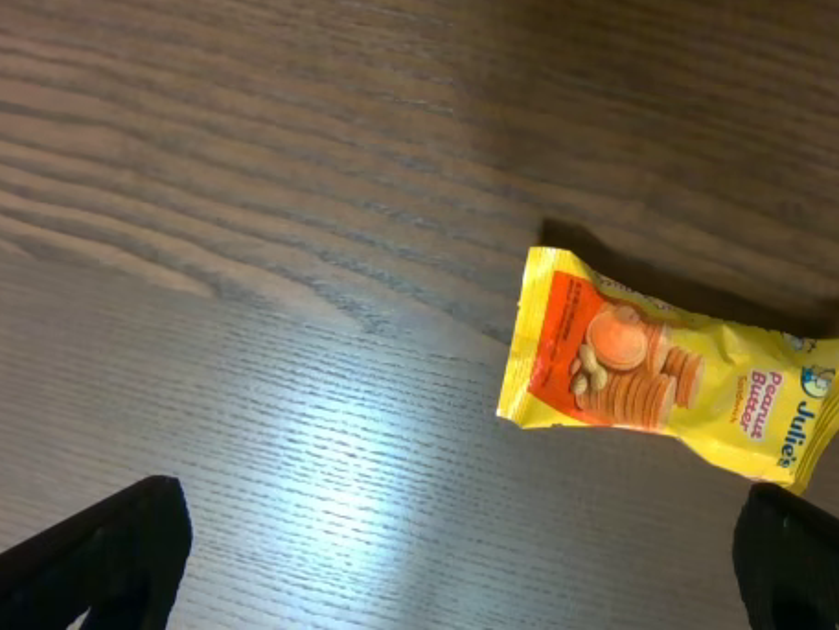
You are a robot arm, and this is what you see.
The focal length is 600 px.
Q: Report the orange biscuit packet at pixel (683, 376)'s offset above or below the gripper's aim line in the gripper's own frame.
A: Down 1.4 in.
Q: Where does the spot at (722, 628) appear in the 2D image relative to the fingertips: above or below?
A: Below.
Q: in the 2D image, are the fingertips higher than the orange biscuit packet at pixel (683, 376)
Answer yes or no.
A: No.
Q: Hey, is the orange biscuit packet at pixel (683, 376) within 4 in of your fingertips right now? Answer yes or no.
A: No.
